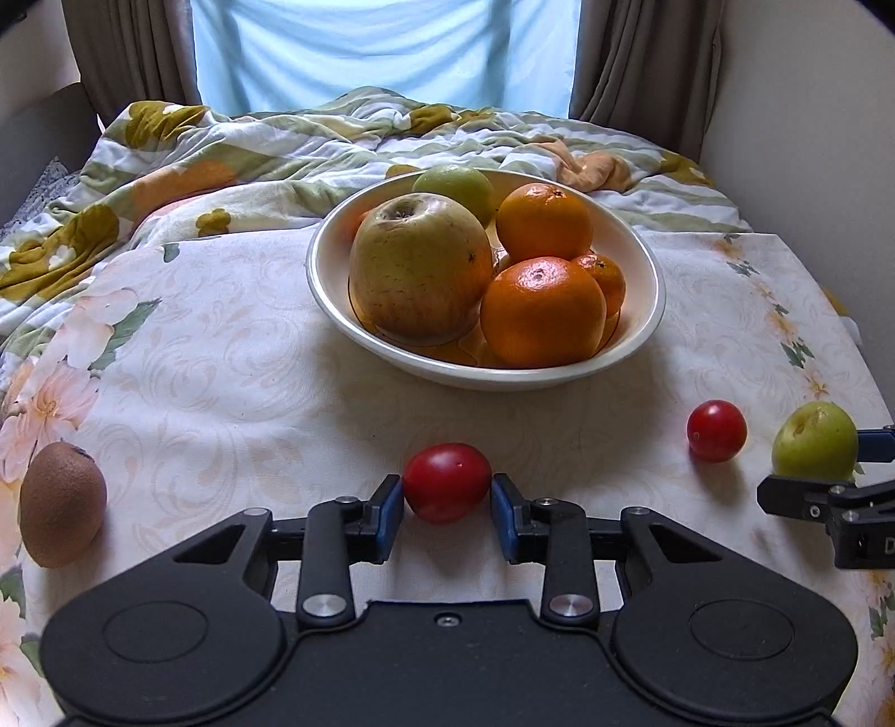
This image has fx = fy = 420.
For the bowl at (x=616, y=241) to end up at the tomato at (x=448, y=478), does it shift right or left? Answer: Left.
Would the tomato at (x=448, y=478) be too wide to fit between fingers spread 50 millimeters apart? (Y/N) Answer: N.
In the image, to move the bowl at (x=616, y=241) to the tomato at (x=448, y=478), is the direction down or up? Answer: Down.
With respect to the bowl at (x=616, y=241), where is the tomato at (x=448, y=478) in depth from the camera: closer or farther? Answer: Closer.
